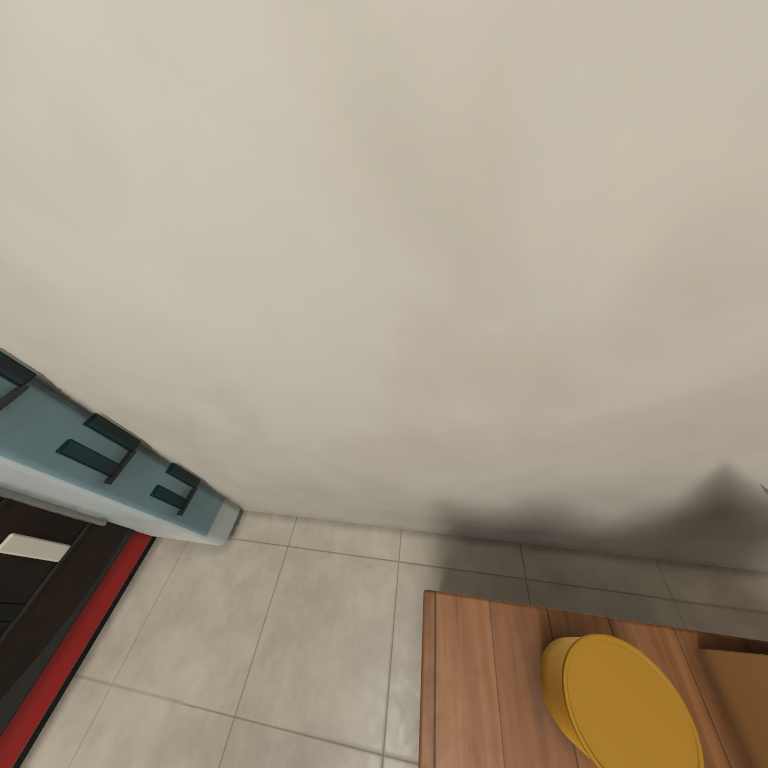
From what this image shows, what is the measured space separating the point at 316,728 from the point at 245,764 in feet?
0.885

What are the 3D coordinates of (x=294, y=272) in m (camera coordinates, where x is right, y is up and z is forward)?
(-0.132, 0.164, 0.399)

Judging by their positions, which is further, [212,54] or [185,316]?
[185,316]

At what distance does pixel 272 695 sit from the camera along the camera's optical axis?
1113mm

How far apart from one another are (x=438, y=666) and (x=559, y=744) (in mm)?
238

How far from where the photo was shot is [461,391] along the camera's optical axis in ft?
1.811

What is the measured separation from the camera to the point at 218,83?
0.260 meters

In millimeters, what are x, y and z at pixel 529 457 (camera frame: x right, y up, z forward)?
(384, -194, 717)

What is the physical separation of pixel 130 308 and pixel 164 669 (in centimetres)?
164.3

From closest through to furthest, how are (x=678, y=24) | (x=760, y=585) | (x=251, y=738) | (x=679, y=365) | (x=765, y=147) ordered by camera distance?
(x=678, y=24) < (x=765, y=147) < (x=679, y=365) < (x=251, y=738) < (x=760, y=585)

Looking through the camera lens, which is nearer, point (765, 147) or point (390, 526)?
point (765, 147)

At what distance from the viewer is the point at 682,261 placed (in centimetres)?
32.3

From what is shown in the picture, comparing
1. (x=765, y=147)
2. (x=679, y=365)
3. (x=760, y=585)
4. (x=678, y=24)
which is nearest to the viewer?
(x=678, y=24)

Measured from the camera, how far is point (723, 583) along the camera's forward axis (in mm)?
1195

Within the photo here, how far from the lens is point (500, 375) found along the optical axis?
504 mm

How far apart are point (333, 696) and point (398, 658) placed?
28.8 cm

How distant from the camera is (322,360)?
53.6cm

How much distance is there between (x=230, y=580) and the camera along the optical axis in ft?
4.571

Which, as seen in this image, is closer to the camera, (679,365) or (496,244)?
(496,244)

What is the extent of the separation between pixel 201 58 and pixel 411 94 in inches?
7.68

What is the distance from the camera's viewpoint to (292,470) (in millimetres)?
1016

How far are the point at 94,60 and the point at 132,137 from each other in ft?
0.180

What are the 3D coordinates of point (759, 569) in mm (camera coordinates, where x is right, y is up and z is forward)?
(1647, -814, 1192)
